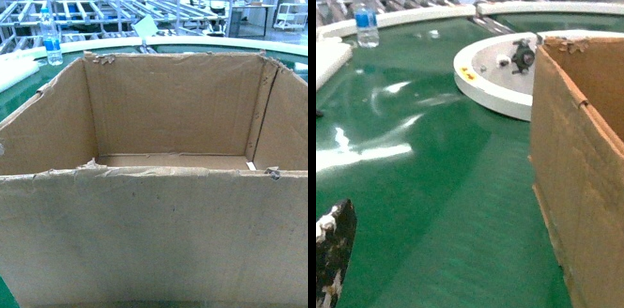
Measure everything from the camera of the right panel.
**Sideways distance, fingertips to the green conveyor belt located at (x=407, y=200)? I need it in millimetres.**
It comes to 106 millimeters to the left.

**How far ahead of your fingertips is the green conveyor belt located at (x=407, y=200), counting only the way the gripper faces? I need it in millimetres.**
311 millimeters ahead.

